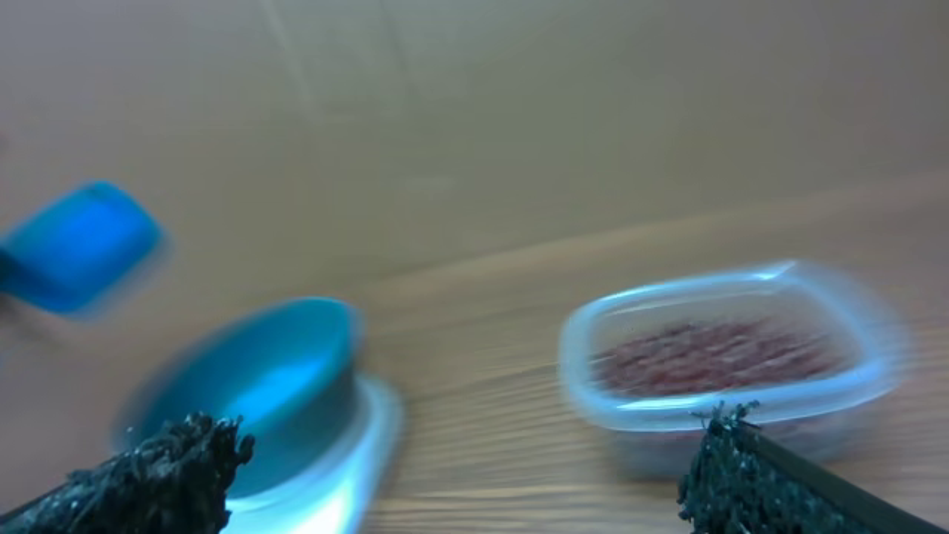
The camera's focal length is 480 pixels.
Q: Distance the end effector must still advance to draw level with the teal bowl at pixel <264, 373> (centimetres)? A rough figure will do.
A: 27 centimetres.
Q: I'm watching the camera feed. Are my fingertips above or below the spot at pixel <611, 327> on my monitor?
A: Below.
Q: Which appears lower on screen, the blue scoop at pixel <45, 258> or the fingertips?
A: The fingertips.
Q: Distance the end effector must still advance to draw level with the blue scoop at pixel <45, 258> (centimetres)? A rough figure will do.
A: 17 centimetres.
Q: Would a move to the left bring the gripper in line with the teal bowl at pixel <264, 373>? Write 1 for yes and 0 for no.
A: 1
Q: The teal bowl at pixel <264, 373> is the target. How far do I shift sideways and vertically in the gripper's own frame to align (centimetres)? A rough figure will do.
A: 18 centimetres left; 19 centimetres down.
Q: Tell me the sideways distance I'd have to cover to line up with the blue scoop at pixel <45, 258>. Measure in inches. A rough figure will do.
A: 10 inches left.
